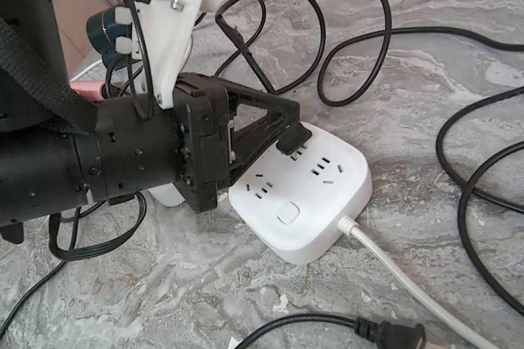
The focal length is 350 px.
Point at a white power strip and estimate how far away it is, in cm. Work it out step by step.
Location: (300, 208)
Endpoints: (259, 238), (350, 145)
Size in pixels = √((350 − 259)² + (238 − 145)²) = 130 px
True size ≈ 10.0 cm
Depth = focal length × true size ÷ size in pixels = 350 × 10.0 ÷ 130 = 26.9 cm
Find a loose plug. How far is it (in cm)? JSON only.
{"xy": [399, 341], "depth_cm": 20.3}
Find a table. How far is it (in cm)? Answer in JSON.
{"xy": [514, 90], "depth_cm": 27.0}
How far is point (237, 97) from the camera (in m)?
0.226
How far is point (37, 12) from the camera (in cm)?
14.3
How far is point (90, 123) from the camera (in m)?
0.182
